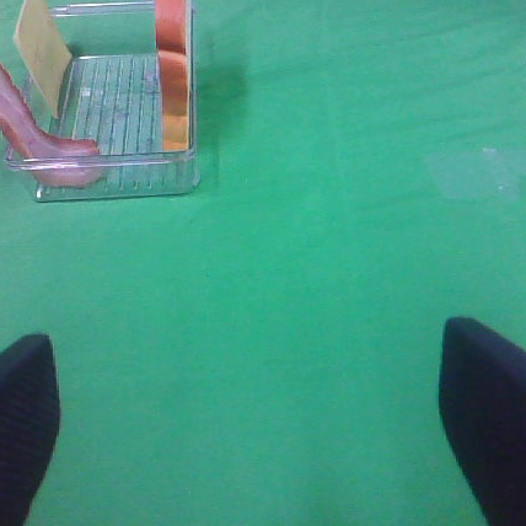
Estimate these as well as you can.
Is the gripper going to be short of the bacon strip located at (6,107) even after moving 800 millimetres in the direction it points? no
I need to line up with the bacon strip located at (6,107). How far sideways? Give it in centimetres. To line the gripper up with the bacon strip located at (6,107), it needs to move 15.5 centimetres to the left.
